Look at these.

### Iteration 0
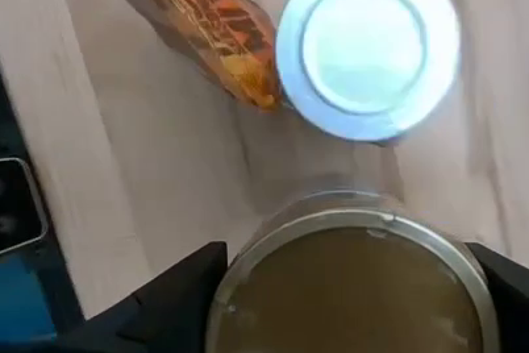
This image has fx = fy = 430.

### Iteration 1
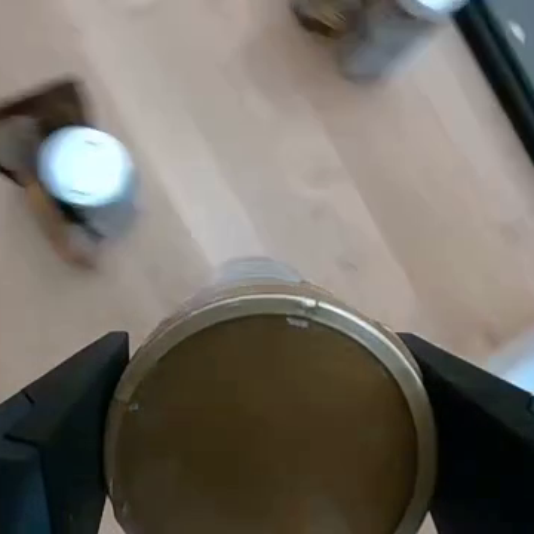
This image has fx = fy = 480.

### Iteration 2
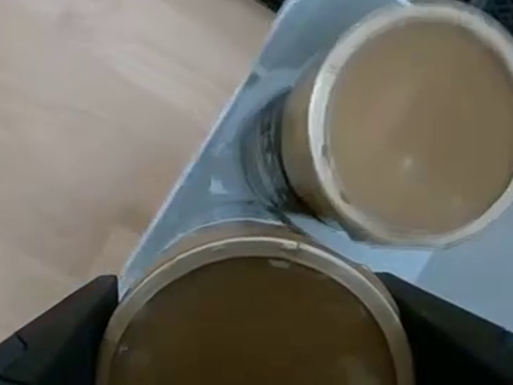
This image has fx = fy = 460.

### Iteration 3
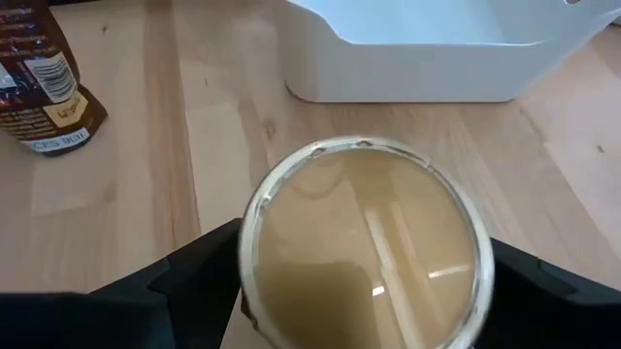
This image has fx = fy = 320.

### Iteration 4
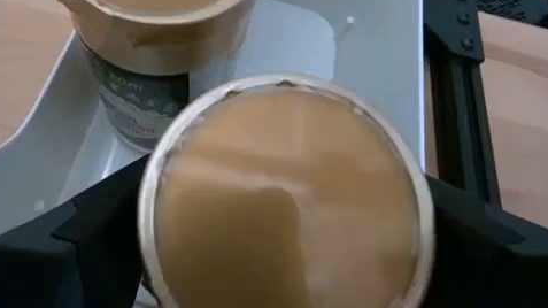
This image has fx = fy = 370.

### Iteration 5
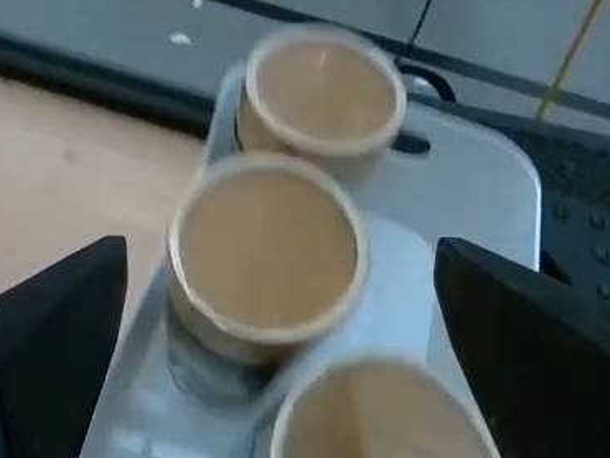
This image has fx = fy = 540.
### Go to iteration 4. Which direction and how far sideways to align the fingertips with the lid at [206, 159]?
Just about 0.015 m to the left.

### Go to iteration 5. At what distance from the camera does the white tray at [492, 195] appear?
0.235 m, roughly.

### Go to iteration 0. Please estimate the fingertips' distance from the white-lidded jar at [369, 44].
0.054 m.

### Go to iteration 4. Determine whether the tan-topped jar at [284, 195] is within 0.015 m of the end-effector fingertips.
no

